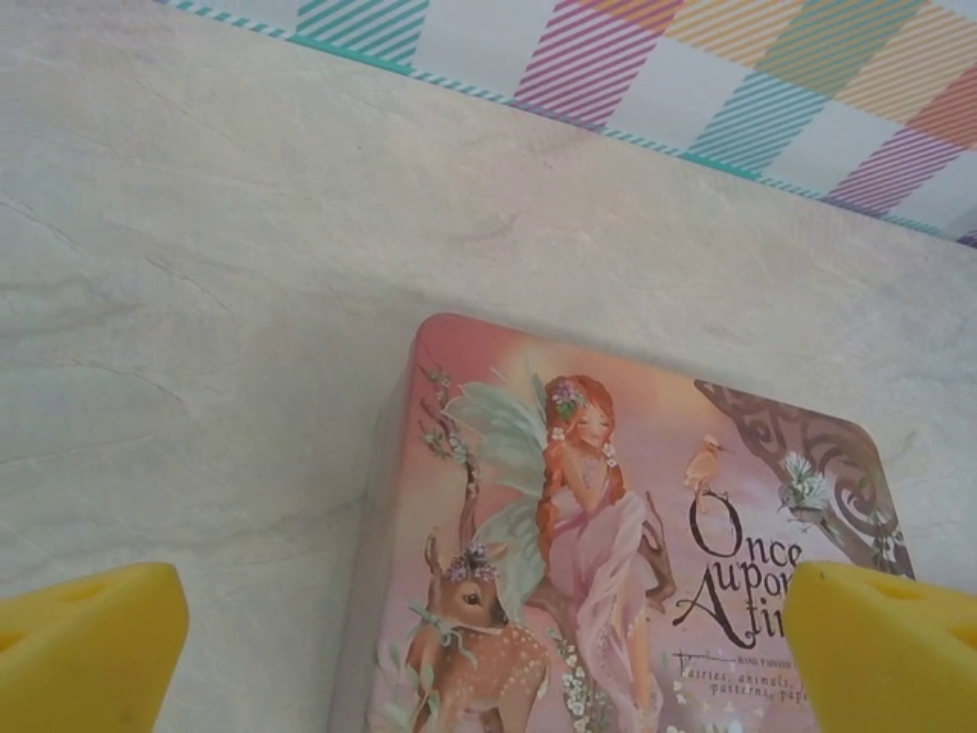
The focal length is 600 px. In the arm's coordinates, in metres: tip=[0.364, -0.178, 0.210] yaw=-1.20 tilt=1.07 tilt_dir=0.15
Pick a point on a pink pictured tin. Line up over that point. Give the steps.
Pink pictured tin: at (591, 523)
Spot straight below the gripper: (307, 691)
Offset right in the picture ≈ 0.085 m
Offset up in the picture ≈ 0.052 m
Picture right, in the arm's axes = (cos(yaw), sin(yaw)) = (cos(-1.20), sin(-1.20)) = (0.362, -0.932)
Picture up, in the arm's axes = (-sin(yaw), cos(yaw)) = (0.932, 0.362)
Move = offset right * picture right + offset up * picture up = 0.085 * (0.362, -0.932) + 0.052 * (0.932, 0.362) = (0.079, -0.060) m
New position = tip + move = (0.364, -0.178) + (0.079, -0.060) = (0.443, -0.238) m
Length of the move = sqrt(0.079^2 + (-0.060)^2) = 0.099 m
Already lined up (within 0.02 m)? 0.099 >= 0.02, so no
